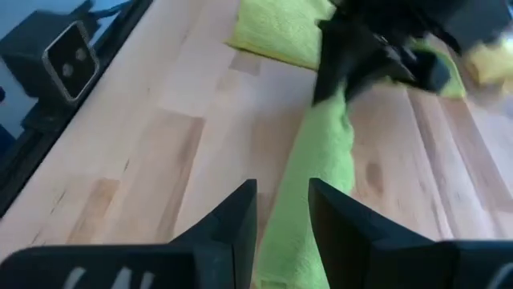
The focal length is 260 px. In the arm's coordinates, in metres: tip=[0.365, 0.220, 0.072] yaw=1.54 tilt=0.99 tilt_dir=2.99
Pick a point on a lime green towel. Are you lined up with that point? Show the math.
Lime green towel: at (289, 265)
Going straight down, the gripper lands at: (251, 242)
Gap right in the picture ≈ 0.024 m
Gap up in the picture ≈ -0.014 m
Picture right, in the arm's axes = (cos(yaw), sin(yaw)) = (cos(1.54), sin(1.54)) = (0.031, 1.000)
Picture up, in the arm's axes = (-sin(yaw), cos(yaw)) = (-1.000, 0.031)
Move = gap right × picture right + gap up × picture up = 0.024 × (0.031, 1.000) + (-0.014) × (-1.000, 0.031) = (0.015, 0.024) m
Goal = tip + move = (0.365, 0.220) + (0.015, 0.024) = (0.380, 0.244) m
Length of the move = √(0.015² + 0.024²) = 0.028 m
Lined up (within 0.02 m)? 0.028 ≥ 0.02, so no
